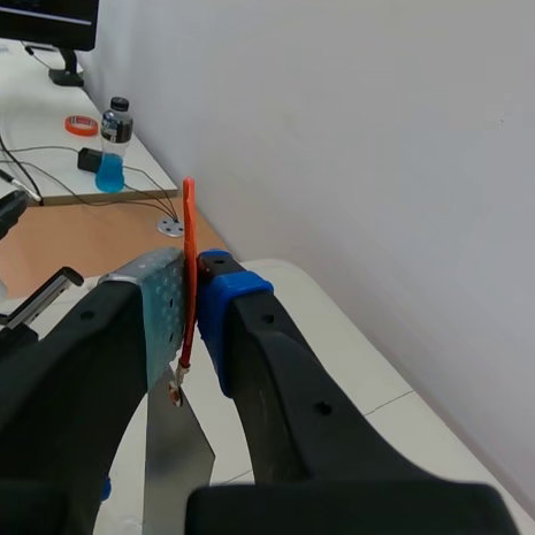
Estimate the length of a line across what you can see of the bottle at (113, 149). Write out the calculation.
True span ≈ 22.0 cm
Opposite edges: (107, 191), (121, 98)
Span in the image = √((121 − 107)² + (191 − 98)²) = 94 px
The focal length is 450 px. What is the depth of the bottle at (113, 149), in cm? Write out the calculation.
Distance from the camera = focal length × true span ÷ span in the image = 450 × 22.0 ÷ 94 = 105.3 cm
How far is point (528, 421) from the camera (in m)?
0.572
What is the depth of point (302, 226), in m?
0.854
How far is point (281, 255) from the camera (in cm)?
91.1
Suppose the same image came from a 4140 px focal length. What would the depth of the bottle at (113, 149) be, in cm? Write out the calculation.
Distance from the camera = focal length × true span ÷ span in the image = 4140 × 22.0 ÷ 94 = 968.9 cm
